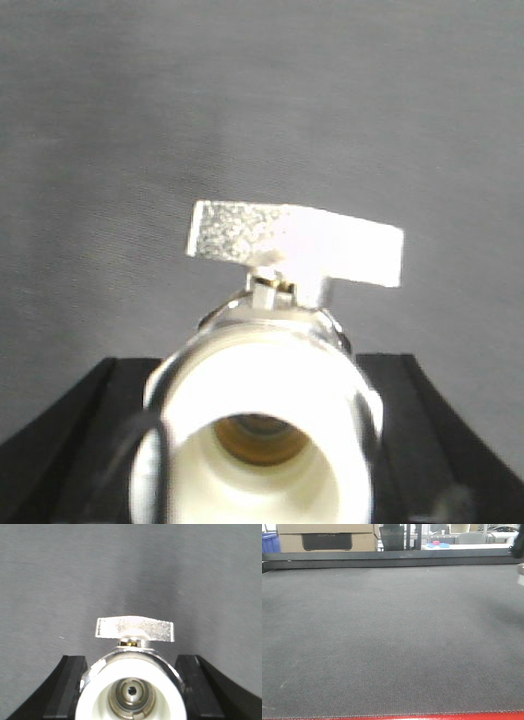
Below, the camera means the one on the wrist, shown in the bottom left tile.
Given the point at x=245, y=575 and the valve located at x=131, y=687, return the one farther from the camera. The point at x=245, y=575 is further.
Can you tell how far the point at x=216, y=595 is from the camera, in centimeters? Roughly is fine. About 29 centimeters.
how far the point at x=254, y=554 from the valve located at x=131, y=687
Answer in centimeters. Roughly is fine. Estimated: 29 centimeters.
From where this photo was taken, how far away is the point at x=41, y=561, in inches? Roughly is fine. Close to 12 inches.
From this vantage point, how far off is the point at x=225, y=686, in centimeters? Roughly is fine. Maybe 9 centimeters.
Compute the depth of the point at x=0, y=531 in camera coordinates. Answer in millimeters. Depth: 315 millimeters.
